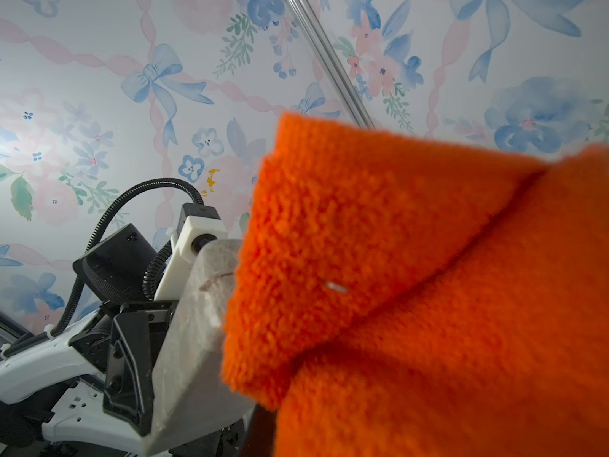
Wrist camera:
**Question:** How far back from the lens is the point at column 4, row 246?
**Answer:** 54.9 cm

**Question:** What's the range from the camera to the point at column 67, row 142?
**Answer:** 54.9 cm

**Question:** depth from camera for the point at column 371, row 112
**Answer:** 76.3 cm

